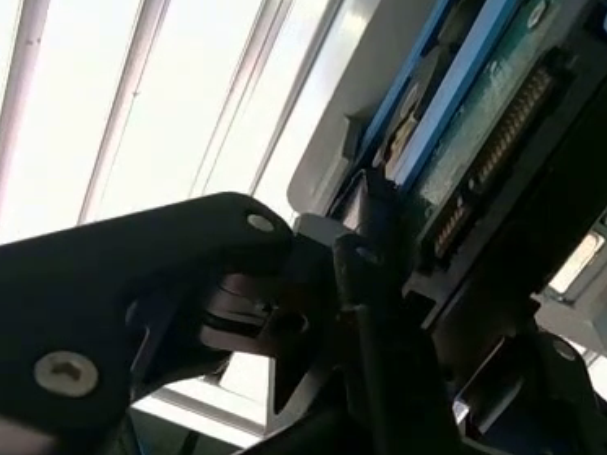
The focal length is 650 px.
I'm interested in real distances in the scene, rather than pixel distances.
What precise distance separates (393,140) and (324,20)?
0.079 m

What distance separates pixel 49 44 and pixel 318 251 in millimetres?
193

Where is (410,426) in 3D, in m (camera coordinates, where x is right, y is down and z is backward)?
(0.013, 0.024, -0.076)

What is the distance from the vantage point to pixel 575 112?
95mm

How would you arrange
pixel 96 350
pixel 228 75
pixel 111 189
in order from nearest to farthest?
pixel 96 350 < pixel 228 75 < pixel 111 189

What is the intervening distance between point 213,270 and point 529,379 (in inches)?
2.28

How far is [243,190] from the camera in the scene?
28.4cm

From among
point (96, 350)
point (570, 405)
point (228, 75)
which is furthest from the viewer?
point (228, 75)

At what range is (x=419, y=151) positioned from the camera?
0.491 feet

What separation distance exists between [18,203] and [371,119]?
0.163 metres

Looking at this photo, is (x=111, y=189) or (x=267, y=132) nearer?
(x=267, y=132)

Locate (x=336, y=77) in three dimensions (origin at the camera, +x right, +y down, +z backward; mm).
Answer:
(13, -58, -255)

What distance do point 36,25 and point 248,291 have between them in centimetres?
20.0

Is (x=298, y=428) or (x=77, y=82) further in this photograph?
(x=77, y=82)

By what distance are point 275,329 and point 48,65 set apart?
7.96 inches

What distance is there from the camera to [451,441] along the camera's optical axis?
0.077m

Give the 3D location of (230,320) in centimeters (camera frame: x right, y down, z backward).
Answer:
(-1.2, 1.5, -10.7)

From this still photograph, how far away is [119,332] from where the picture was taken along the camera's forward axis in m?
0.079

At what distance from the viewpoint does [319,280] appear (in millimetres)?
113

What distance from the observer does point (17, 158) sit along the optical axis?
11.49 inches

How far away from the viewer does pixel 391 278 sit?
112mm

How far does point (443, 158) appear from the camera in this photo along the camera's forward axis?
137 mm
